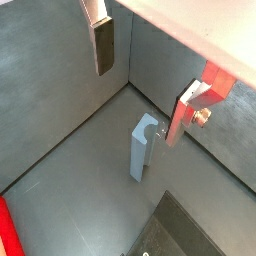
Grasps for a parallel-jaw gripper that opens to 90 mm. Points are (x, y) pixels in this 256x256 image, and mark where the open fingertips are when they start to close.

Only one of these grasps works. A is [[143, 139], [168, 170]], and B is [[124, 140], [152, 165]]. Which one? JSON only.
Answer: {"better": "B", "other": "finger_hits_object"}

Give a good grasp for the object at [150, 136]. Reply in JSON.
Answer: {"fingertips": [[123, 167], [159, 122]]}

